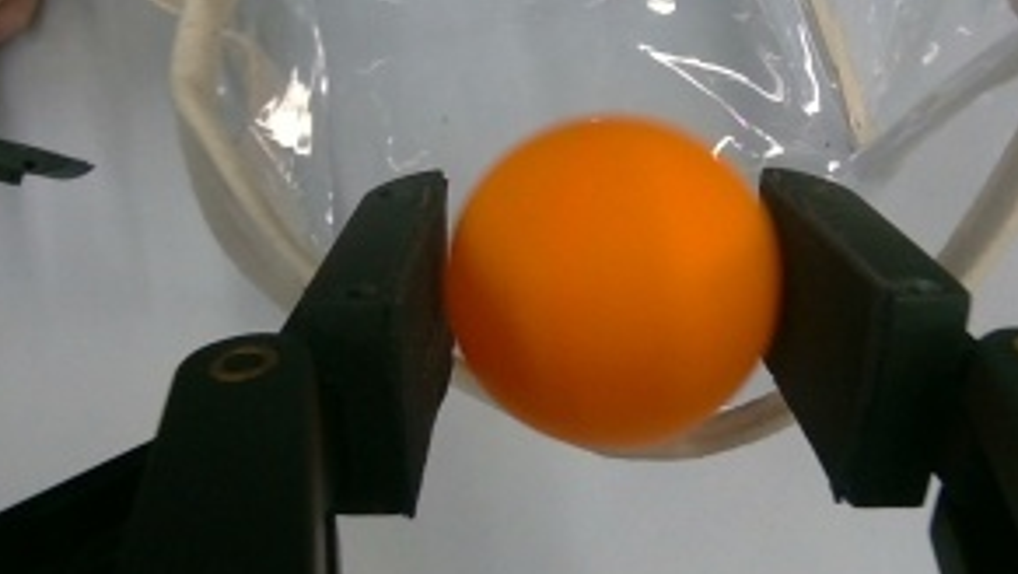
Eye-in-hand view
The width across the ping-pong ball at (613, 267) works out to 0.040 m.
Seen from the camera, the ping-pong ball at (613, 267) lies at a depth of 0.085 m.
